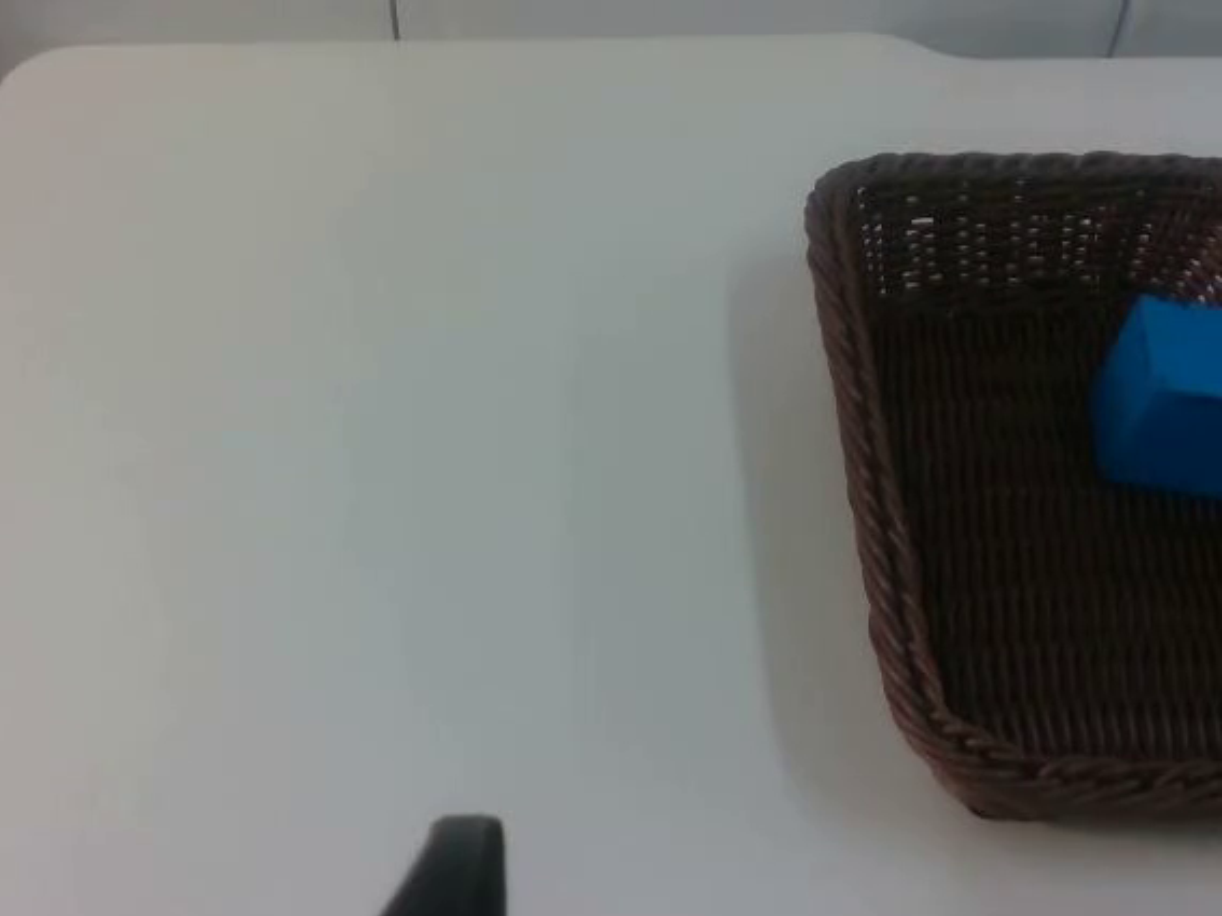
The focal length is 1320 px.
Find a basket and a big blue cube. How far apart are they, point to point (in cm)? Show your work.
Basket: pixel (858, 475), depth ≈ 43.8 cm
Big blue cube: pixel (1162, 399), depth ≈ 46.6 cm
Difference across the image ≈ 11.6 cm
Depth difference = 46.6 - 43.8 = 2.8 cm
Total distance = √(difference across the image² + depth difference²) = √(11.6² + 2.8²) = 11.9 cm
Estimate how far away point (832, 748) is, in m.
0.447
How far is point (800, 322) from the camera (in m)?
0.583
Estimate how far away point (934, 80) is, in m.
0.703
